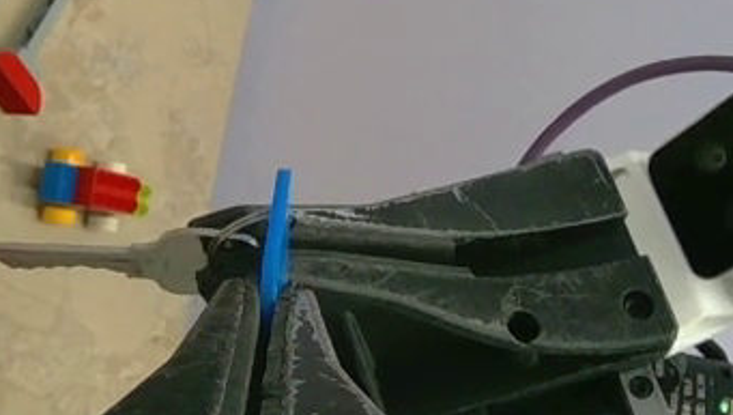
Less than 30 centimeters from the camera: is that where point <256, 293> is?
Yep.

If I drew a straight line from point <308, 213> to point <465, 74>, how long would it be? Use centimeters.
83.7 centimeters.

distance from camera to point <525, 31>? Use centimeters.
100.4 centimeters.

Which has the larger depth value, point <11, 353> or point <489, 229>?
Point <11, 353>.

